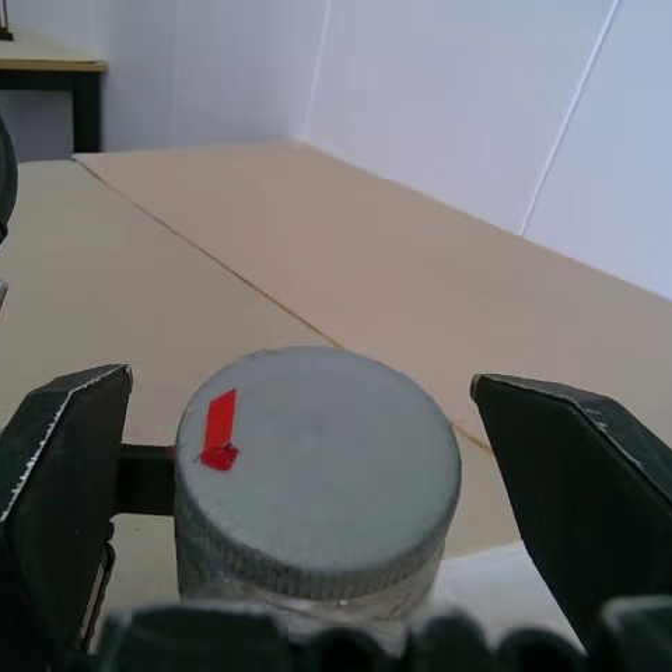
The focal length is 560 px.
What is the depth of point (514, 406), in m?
0.09
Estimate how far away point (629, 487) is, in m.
0.06
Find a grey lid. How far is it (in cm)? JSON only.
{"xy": [314, 461], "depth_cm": 7.5}
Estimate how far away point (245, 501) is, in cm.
6.9
